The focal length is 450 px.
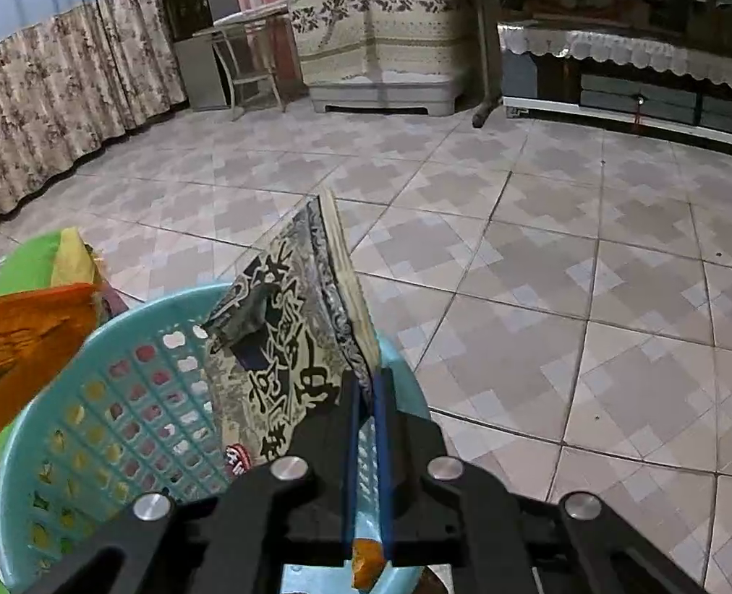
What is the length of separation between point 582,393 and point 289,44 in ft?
7.623

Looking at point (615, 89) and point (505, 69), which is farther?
point (505, 69)

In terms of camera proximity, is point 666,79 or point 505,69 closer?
point 666,79

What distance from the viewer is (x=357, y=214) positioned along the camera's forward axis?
4.227 feet

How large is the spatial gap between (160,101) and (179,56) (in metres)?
0.333

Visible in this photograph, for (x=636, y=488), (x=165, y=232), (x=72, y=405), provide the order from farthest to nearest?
(x=165, y=232) → (x=636, y=488) → (x=72, y=405)

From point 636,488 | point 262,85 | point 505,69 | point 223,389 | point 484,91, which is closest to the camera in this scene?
point 223,389

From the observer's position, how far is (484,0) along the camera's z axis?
62.25 inches

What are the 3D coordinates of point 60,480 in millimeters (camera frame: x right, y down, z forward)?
(-195, 122, 219)

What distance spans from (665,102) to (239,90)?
2265mm

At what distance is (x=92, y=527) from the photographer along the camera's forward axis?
0.230m

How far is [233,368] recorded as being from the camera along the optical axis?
19.3 centimetres

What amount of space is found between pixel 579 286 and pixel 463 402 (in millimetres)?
407

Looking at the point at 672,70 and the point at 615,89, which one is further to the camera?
the point at 615,89

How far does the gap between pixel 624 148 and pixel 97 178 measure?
250.1 centimetres

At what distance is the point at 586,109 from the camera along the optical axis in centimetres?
152.6

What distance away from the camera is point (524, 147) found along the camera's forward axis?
4.860 ft

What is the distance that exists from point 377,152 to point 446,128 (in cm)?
32.7

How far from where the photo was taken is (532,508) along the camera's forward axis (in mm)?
69

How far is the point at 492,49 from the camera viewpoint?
5.584 feet

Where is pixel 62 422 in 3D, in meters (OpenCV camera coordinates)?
(-0.197, 0.086, 0.234)

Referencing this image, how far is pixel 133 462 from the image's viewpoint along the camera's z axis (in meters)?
0.291

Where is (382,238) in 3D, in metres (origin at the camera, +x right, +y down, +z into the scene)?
(0.045, -0.155, 1.183)
